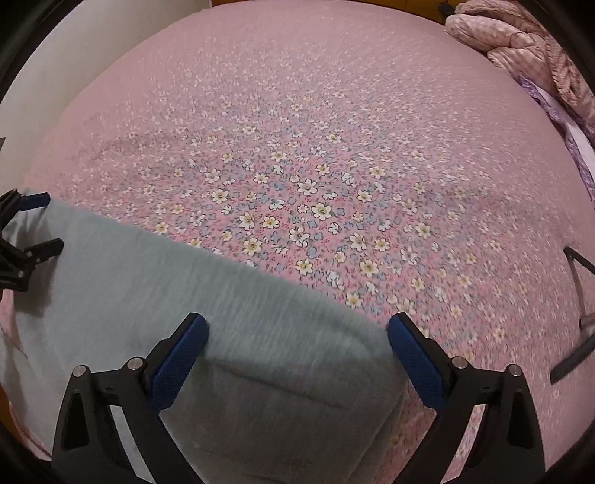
Please report the distance between the lens and the spot at (x=239, y=156). In mm, please. Leave out the unit.
=> 147
Depth to the spot at (x=152, y=78), please. In mm, please. Leave out the unit.
=> 222
Quick check: how far is the spot at (x=360, y=413) from the spot at (x=239, y=156), in mm? Leave out the unit.
=> 174
